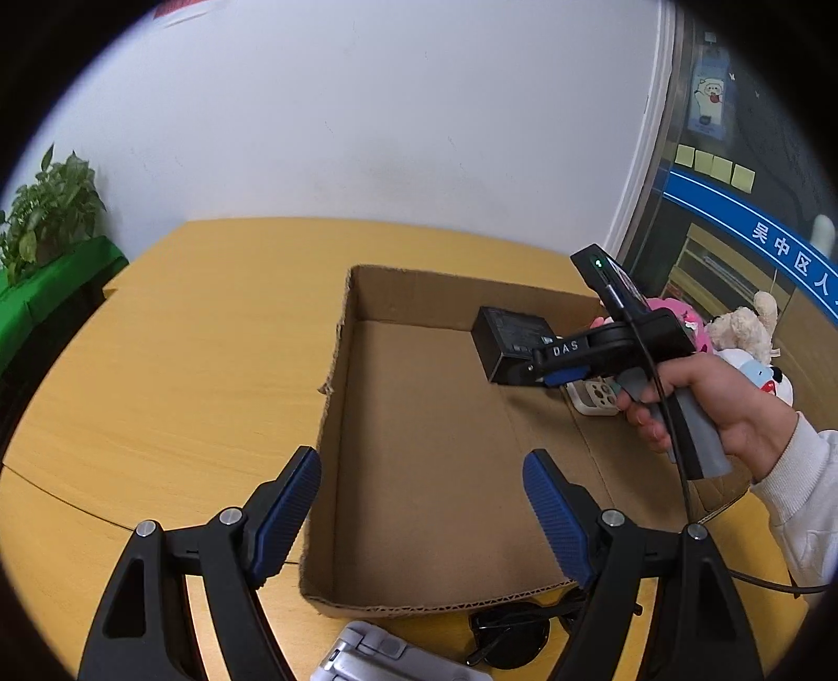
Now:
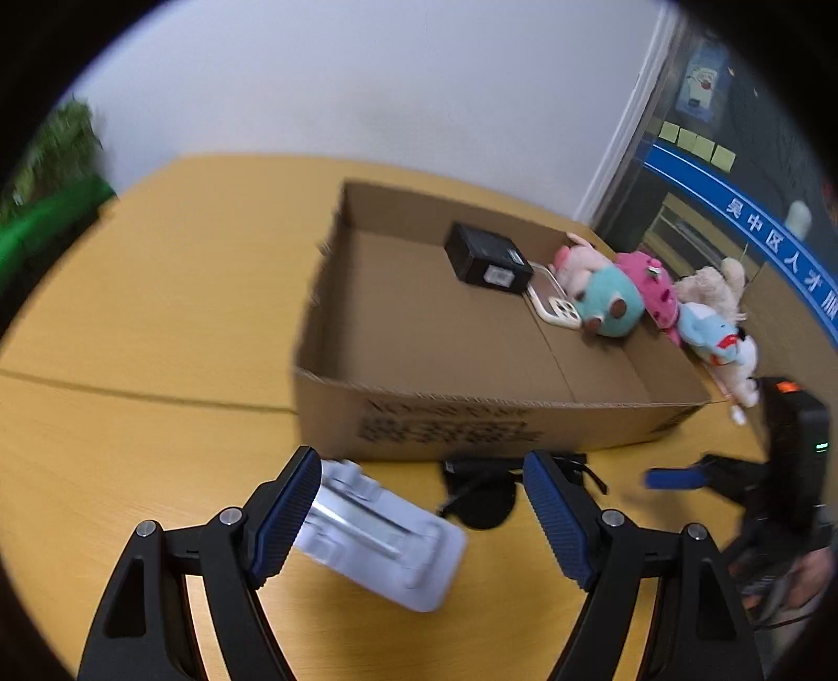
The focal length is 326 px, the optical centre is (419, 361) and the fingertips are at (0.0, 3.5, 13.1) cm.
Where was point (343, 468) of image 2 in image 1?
[366, 630]
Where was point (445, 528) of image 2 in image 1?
[473, 676]
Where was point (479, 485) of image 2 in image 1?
[510, 637]
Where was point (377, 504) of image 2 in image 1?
[402, 661]
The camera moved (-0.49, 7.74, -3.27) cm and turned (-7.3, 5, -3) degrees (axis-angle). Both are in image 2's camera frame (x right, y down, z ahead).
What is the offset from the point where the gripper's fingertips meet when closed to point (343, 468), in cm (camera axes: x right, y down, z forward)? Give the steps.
In image 1: (366, 630)
Lens distortion: too large to triangulate
Depth by eye ≈ 19.3 cm
Right of the camera ≈ -4.8 cm
Down from the camera ≈ 6.7 cm
Offset = (right, down, depth) - fingertips = (-4.8, 6.7, 19.3) - (0.0, 3.5, 13.1) = (-4.8, 3.2, 6.2) cm
Would the fingertips close on that exact spot? no
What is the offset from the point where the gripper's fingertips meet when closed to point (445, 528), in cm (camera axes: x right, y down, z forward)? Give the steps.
In image 1: (473, 676)
Lens distortion: too large to triangulate
Depth by eye ≈ 18.7 cm
Right of the camera ≈ 1.7 cm
Down from the camera ≈ 10.6 cm
Offset = (right, down, depth) - fingertips = (1.7, 10.6, 18.7) - (0.0, 3.5, 13.1) = (1.7, 7.1, 5.6) cm
Would the fingertips close on that exact spot? no
